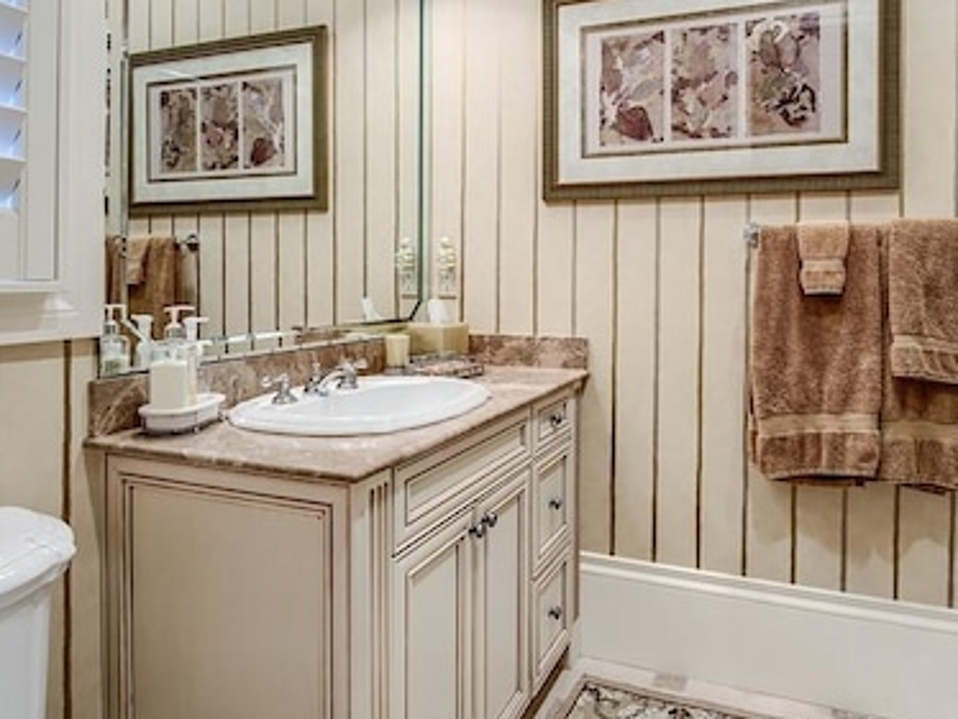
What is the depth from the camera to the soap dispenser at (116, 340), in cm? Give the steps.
Edge pixels: (114, 304), (114, 375)
Real size parallel to the image plane: about 13.1 cm
Apparent size = 375 - 304 = 71 px
Focal length: about 660 px
Depth = focal length * real size / apparent size = 660 * 13.1 / 71 = 121.8 cm
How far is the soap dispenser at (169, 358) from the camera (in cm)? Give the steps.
Edge pixels: (173, 305), (173, 411)
Real size parallel to the image plane: about 19.2 cm
Apparent size = 411 - 305 = 106 px
Depth = focal length * real size / apparent size = 660 * 19.2 / 106 = 119.5 cm
